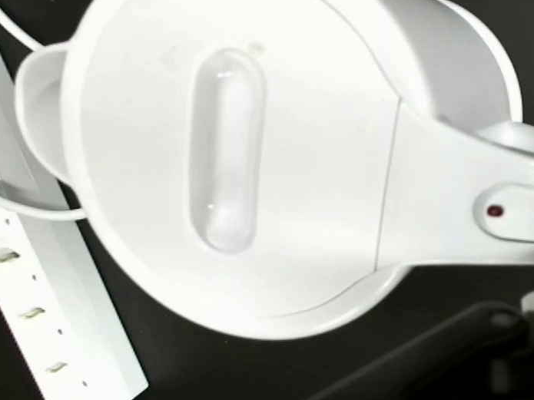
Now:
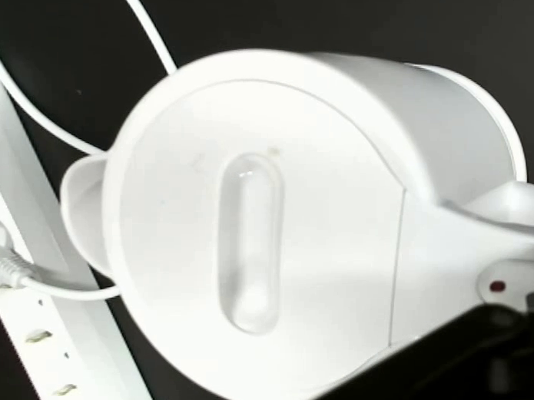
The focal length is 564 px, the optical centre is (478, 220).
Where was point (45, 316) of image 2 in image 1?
[12, 236]
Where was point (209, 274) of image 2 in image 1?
[180, 183]
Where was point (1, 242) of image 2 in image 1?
out of view
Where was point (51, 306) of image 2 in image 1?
[18, 226]
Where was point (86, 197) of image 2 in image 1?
[44, 97]
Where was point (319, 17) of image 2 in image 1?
out of view
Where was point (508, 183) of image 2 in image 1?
[503, 123]
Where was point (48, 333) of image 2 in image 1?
[15, 254]
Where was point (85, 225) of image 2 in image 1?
[43, 128]
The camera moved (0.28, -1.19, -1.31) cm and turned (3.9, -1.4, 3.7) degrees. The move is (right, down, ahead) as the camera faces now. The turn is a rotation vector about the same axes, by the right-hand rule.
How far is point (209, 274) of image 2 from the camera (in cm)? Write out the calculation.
Same point in image 1: (180, 183)
Lens distortion: small
Without the rotation = (180, 183) rotated by (-3.9, 1.4, -3.7) degrees = (197, 240)
Shift in y = 240 - 274 = -34 px
Pixels from centre = 240 - 220 = 20 px
Depth = (focal length · move down - pixels from centre · move ahead) / shift = (564 · (-1.19) - 20 · (-1.31)) / (-34) = (-671.16 - (-26.2)) / (-34) = -644.96 / (-34) = 19.0 cm
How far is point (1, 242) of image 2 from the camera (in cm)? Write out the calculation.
Same point in image 1: out of view, so can't triangulate
Depth ≈ 38.0 cm
